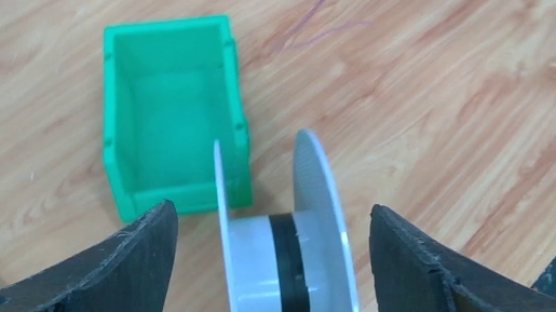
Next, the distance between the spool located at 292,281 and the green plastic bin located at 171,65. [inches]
It comes to 11.6 inches.
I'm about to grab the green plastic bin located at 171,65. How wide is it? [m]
Best guess: 0.120 metres.
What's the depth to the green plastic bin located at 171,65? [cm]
Roughly 49.9 centimetres from the viewpoint.
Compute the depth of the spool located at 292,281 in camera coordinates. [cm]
Roughly 30.0 centimetres.
